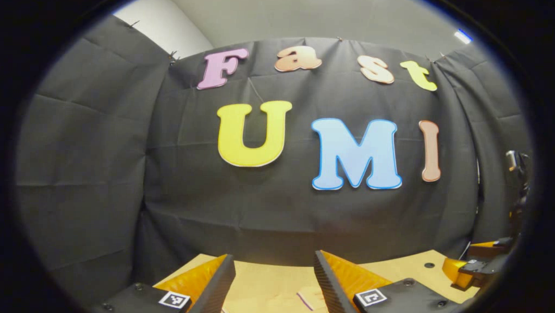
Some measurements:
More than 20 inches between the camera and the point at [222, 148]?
Yes.

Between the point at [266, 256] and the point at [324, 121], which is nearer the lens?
The point at [266, 256].

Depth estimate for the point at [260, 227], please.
Around 26.4 inches.

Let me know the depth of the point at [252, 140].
Around 32.3 inches.

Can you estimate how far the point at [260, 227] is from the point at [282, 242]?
Around 4.7 inches.

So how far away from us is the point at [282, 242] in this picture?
Around 25.1 inches.

